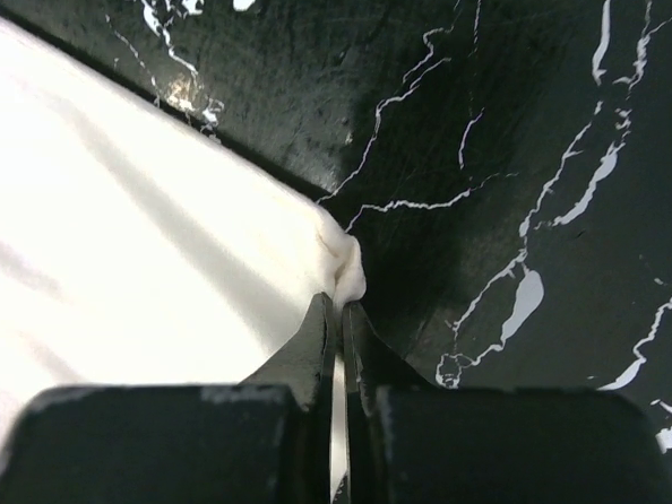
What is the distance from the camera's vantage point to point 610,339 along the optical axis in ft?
0.463

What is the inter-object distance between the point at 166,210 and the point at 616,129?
137 mm

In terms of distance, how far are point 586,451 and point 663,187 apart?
0.123 metres

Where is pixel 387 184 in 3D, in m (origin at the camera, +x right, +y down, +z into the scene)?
(0.016, -0.020, 0.135)

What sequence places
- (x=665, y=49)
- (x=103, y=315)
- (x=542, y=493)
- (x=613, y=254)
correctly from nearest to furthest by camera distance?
1. (x=542, y=493)
2. (x=665, y=49)
3. (x=613, y=254)
4. (x=103, y=315)

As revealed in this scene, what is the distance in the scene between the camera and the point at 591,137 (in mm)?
121

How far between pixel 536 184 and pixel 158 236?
0.121 metres

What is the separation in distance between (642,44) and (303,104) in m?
0.091

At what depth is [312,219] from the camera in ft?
0.450

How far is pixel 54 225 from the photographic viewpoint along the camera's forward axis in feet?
0.509

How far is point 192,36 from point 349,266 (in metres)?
0.082

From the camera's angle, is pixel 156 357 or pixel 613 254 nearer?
pixel 613 254

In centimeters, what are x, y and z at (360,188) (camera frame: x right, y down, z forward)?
(0.8, -2.0, 13.6)

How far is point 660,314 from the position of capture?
0.444 ft

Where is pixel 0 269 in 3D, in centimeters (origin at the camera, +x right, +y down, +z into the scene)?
(-12.5, 0.7, 16.6)

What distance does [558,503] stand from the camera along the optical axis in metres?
0.028

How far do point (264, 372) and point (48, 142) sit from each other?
0.114m

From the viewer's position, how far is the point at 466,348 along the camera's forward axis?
0.151 metres

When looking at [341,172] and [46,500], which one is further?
[341,172]

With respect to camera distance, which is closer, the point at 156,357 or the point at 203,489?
the point at 203,489

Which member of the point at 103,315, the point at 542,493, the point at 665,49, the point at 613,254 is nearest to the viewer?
the point at 542,493

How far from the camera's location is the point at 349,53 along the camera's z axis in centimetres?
12.3

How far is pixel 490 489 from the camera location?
2.9 centimetres
